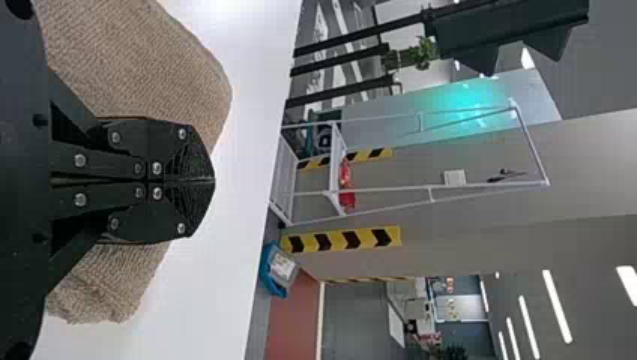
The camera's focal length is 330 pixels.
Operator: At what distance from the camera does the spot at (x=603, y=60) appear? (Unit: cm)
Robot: The depth is 371.9 cm.
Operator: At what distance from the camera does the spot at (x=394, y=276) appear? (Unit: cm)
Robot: The depth is 251.5 cm.
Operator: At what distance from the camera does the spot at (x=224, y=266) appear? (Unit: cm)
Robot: The depth is 31.2 cm.
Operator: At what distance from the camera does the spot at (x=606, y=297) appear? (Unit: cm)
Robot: The depth is 358.0 cm.
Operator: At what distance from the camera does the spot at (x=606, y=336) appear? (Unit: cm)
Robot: The depth is 365.0 cm.
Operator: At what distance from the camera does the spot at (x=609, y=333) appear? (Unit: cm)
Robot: The depth is 360.6 cm.
